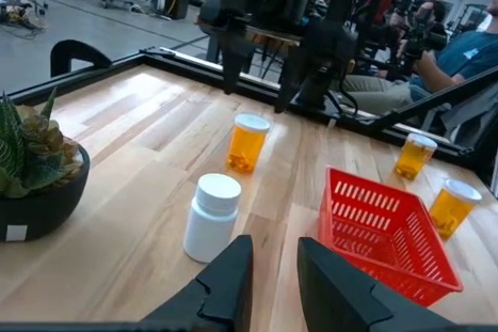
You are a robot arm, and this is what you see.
1. If you crop this photo a little at a time from the top edge, which of the white cap at pixel column 251, row 123 or the white bottle at pixel column 213, row 214 gets cut off first?
The white cap
2. If the image is split into two equal columns numbered 0 and 1 from the right, which holds the red basket at pixel column 376, row 230, column 1 or column 0?
Column 0
3. Rotating the picture 90 degrees counterclockwise, which would sit farther left, the white bottle at pixel column 213, row 214 or the white cap at pixel column 251, row 123?
The white cap
4. If a radar at the camera scanned the scene, which of the white bottle at pixel column 213, row 214 or the white cap at pixel column 251, row 123 would give the longer echo delay?
The white cap
